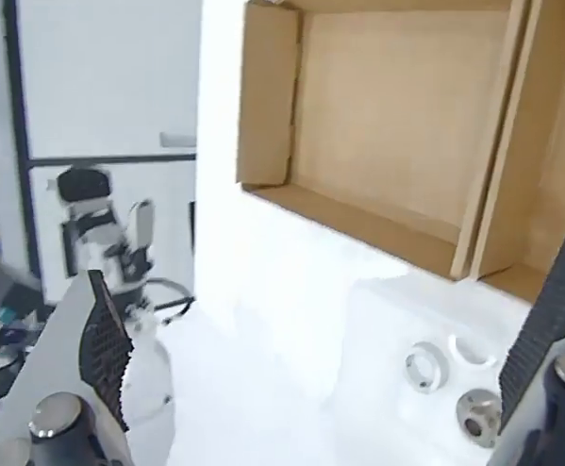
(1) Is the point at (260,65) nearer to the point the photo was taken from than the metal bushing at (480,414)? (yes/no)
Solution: No.
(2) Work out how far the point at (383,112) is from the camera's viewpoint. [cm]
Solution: 45.9 centimetres.
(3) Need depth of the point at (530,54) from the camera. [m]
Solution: 0.272 metres.
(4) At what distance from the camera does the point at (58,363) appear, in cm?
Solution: 9.3 centimetres.
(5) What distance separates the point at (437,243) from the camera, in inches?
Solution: 15.9 inches.
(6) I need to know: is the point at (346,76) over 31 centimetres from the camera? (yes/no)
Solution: Yes.
